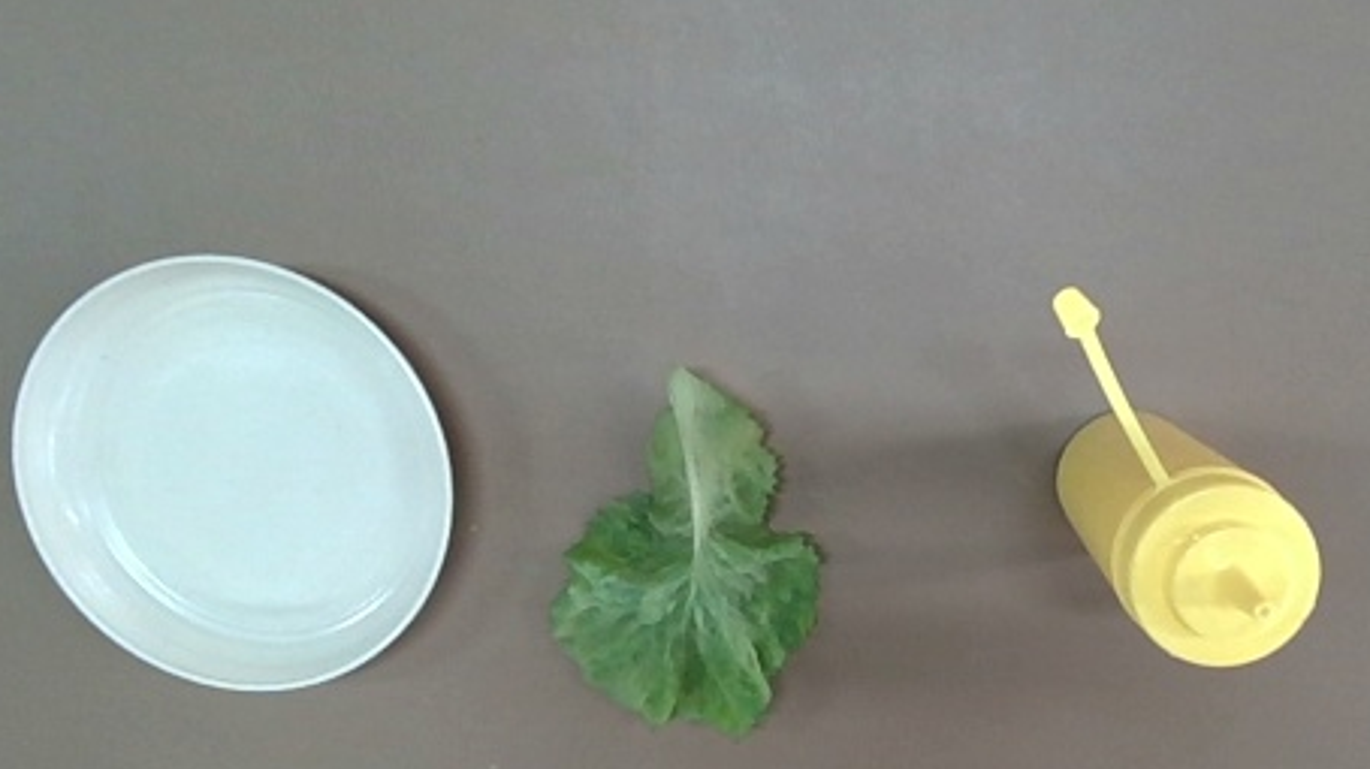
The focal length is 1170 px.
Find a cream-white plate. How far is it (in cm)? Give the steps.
Position in the image: (227, 450)
Endpoints: (70, 309), (396, 636)
Span in pixels = sqrt((396 - 70)^2 + (636 - 309)^2) = 462 px
Real span: about 20.0 cm
Depth = focal length * real span / span in pixels = 1170 * 20.0 / 462 = 50.6 cm
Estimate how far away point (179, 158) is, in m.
0.514
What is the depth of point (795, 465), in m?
0.539
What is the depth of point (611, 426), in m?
0.536
